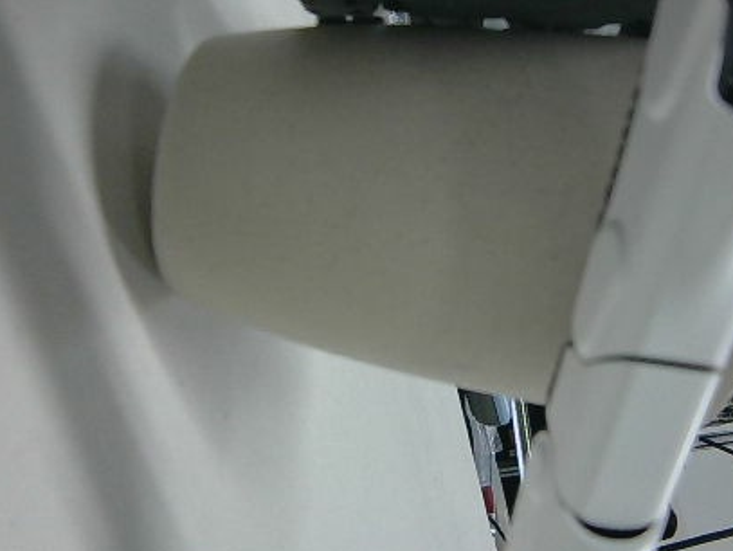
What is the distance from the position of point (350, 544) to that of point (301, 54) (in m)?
0.184

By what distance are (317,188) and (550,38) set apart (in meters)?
0.040

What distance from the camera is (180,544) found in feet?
0.543

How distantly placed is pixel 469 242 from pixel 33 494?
0.236ft

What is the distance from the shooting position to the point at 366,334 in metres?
0.128

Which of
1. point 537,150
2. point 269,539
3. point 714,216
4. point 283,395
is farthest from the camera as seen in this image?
point 283,395

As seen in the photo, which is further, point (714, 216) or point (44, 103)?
point (44, 103)

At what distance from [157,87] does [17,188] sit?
58mm

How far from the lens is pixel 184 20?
20.1cm

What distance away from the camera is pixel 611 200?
8.4 cm

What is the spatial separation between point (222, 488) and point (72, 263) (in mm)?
67

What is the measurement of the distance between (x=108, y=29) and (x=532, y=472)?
119mm

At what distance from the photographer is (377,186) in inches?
4.72

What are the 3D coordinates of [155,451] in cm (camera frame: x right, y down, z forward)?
(-3.9, 3.2, 16.1)

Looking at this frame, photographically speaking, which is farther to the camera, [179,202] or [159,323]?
[159,323]

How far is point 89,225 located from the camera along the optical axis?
0.490 feet

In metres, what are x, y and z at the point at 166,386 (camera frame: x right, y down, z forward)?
(-0.039, 0.021, 0.169)

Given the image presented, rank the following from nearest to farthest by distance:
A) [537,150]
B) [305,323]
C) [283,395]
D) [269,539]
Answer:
[537,150] < [305,323] < [269,539] < [283,395]

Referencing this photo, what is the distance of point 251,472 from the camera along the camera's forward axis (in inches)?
7.97

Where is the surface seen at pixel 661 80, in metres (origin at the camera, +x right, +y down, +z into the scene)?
(0.027, -0.018, 0.074)

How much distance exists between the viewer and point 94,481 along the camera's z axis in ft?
0.464

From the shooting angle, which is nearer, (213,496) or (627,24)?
(627,24)

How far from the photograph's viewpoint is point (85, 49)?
0.156m
